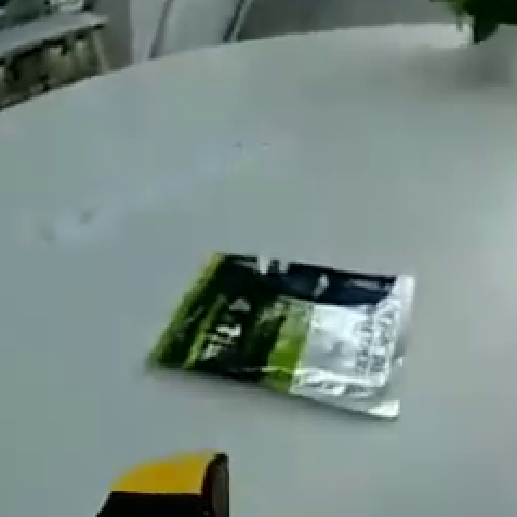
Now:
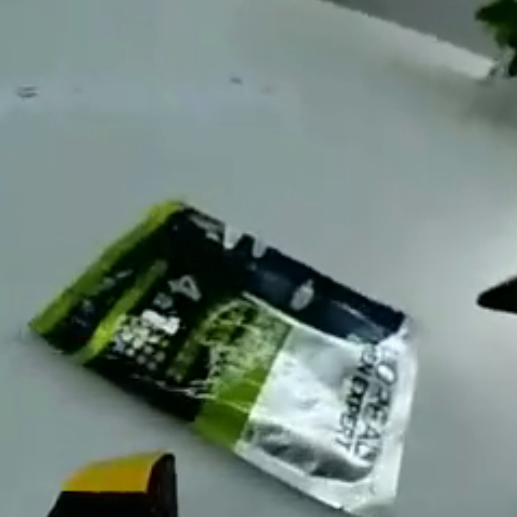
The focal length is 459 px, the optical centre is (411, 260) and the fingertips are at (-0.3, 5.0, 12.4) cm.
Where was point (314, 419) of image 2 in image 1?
[339, 361]
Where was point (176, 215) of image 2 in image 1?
[223, 262]
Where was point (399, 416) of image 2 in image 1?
[398, 346]
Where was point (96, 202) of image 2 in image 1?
[166, 272]
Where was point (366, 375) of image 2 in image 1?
[371, 325]
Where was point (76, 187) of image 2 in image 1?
[149, 267]
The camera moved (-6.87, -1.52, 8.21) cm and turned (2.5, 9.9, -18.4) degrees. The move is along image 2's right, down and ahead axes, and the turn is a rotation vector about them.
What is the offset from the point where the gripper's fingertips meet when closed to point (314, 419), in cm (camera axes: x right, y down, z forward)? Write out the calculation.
Same point in image 1: (339, 361)
Lens distortion: large, but it has little effect on this depth
Corrected for the turn = (339, 361) rotated by (-2.5, -9.9, 18.4) degrees = (221, 345)
Shift in x = 221 − 314 = -93 px
Pixels from centre = 221 − 411 = -190 px
Depth = (focal length × move right − pixels from centre × move ahead) ÷ shift = (459 × (-6.87) − (-190) × 8.21) ÷ (-93) = (-3153.33 − (-1559.9)) ÷ (-93) = -1593.43 ÷ (-93) = 17.1 cm
Right of the camera ≈ -3.8 cm
Down from the camera ≈ 6.3 cm
Offset = (right, down, depth) − fingertips = (-3.8, 6.3, 17.1) − (-0.3, 5.0, 12.4) = (-3.5, 1.3, 4.7) cm
Between the fingers? no
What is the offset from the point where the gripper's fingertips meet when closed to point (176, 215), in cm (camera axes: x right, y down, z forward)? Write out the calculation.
Same point in image 1: (223, 262)
Lens distortion: too large to triangulate
Depth ≈ 21.7 cm
Right of the camera ≈ -12.3 cm
Down from the camera ≈ -2.4 cm
Offset = (right, down, depth) − fingertips = (-12.3, -2.4, 21.7) − (-0.3, 5.0, 12.4) = (-12.0, -7.4, 9.3) cm
Between the fingers? no
